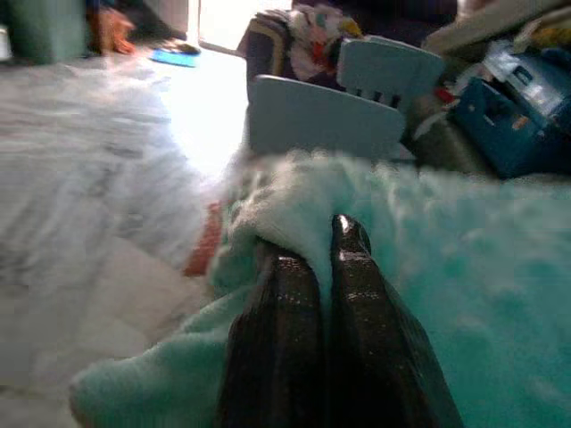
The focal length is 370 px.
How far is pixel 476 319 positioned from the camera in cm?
9.2

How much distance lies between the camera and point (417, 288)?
4.00 inches

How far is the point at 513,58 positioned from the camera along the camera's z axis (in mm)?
1126

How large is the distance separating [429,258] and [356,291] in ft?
0.172

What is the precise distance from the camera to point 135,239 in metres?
1.124

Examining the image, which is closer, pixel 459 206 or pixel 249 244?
pixel 249 244

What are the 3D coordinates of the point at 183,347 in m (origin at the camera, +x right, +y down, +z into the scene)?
(-0.024, 0.031, 0.083)

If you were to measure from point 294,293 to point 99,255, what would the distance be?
112.6cm

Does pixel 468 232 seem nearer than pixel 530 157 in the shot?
Yes

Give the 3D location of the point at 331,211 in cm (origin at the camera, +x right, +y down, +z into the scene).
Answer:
(1.2, -0.1, 10.1)

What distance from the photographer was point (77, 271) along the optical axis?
3.224 feet

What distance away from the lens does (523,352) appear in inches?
3.37

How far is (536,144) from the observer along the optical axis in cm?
90.5

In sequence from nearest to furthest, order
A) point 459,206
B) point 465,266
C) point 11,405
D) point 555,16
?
point 465,266 < point 459,206 < point 11,405 < point 555,16

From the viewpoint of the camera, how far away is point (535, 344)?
0.284 feet

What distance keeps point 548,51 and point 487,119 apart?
0.775ft

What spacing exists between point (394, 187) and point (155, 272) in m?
1.011

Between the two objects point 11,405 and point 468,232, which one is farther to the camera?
point 11,405

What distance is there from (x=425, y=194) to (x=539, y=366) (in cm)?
6.7

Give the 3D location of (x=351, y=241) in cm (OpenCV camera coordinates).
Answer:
(1.4, 0.6, 8.1)

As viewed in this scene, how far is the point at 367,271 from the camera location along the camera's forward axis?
0.233 feet

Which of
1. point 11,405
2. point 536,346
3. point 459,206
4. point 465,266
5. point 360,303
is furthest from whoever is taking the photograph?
point 11,405
